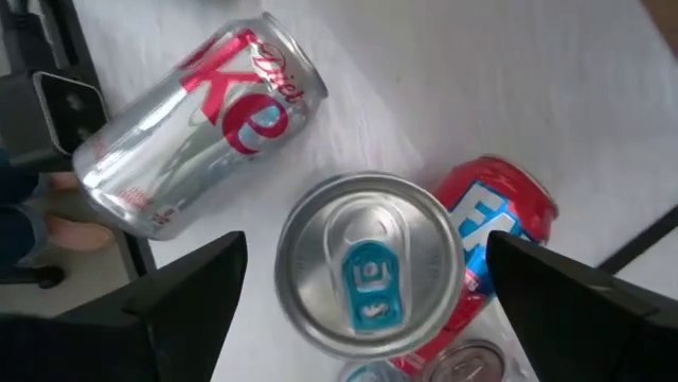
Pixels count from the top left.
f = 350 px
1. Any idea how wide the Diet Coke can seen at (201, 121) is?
Approximately 5.2 centimetres
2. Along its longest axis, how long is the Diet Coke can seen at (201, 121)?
Approximately 12.0 centimetres
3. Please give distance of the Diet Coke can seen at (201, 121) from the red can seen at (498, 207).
Approximately 14.4 centimetres
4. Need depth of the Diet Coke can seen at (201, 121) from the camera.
Approximately 15.3 centimetres
